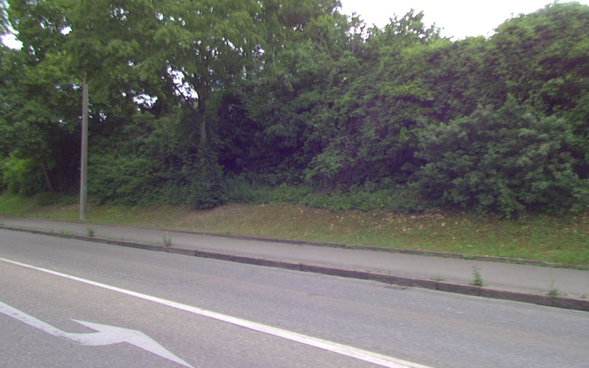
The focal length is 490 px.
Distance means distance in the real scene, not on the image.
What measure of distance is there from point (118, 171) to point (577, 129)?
69.1 feet

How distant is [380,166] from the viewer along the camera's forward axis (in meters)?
14.7

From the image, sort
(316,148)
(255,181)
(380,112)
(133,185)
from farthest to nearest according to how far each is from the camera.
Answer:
(133,185) > (255,181) > (316,148) > (380,112)

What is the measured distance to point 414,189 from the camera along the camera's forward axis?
14050mm

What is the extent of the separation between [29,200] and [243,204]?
2284 cm

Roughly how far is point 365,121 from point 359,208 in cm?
286

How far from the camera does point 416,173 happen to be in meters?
14.5

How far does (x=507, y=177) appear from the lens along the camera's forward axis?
1150cm

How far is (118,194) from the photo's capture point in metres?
24.6

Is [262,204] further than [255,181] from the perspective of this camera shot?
No

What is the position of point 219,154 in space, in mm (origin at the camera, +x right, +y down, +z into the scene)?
(-2972, -1147, 19543)

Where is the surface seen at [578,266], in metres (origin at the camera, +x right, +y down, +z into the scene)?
(5.12, 1.45, 8.51)

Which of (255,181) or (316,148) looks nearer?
(316,148)

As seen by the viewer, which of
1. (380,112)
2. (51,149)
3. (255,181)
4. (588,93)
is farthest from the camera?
(51,149)

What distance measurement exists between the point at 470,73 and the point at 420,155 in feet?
10.6

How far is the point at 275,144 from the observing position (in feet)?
61.3

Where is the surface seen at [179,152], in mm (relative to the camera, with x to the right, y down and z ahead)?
(-5215, -1425, 22453)

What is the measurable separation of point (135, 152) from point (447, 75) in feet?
57.4

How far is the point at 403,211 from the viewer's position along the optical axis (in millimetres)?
13589

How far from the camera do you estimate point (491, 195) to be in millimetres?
11754

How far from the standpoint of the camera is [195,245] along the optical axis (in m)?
13.4

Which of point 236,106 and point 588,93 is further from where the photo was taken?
point 236,106

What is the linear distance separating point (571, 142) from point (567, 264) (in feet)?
9.60
